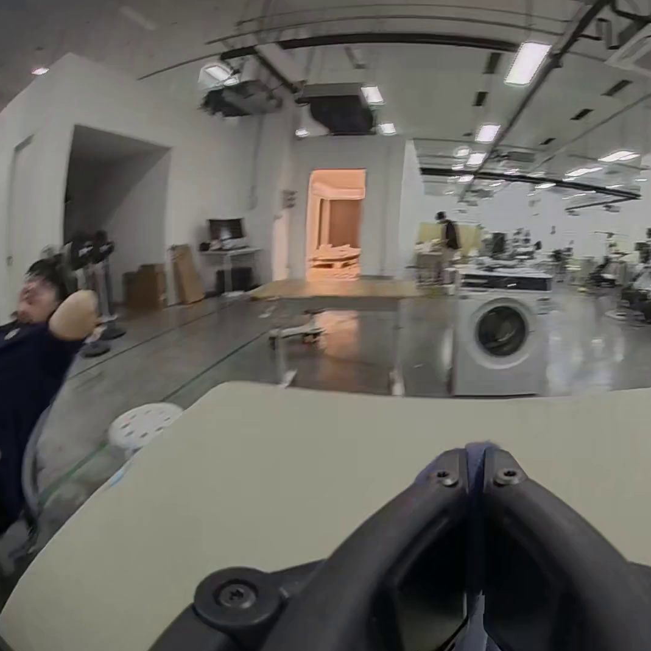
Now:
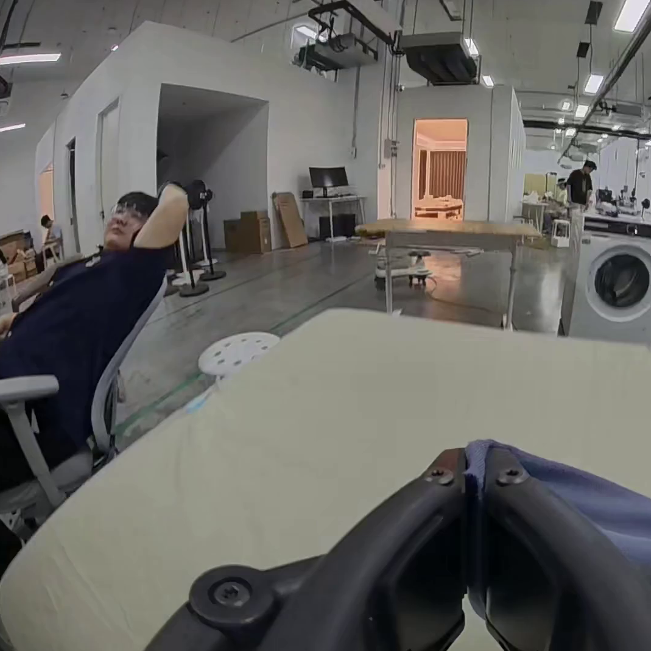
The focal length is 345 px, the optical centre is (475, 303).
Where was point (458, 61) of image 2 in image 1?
[357, 113]
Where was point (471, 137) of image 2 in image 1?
[369, 186]
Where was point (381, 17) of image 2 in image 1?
[288, 66]
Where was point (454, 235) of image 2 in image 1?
[341, 299]
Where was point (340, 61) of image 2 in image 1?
[245, 107]
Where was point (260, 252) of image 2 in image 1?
[158, 308]
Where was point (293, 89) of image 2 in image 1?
[197, 135]
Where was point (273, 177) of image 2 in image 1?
[172, 228]
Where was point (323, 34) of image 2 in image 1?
[232, 78]
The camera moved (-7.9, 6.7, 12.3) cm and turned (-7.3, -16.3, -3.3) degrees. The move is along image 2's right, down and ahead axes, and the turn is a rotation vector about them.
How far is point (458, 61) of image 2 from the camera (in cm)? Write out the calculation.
In image 1: (357, 113)
Lens distortion: too large to triangulate
Estimated depth ≈ 479.9 cm
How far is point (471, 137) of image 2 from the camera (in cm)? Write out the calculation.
In image 1: (369, 186)
Lens distortion: too large to triangulate
Estimated depth ≈ 624.9 cm
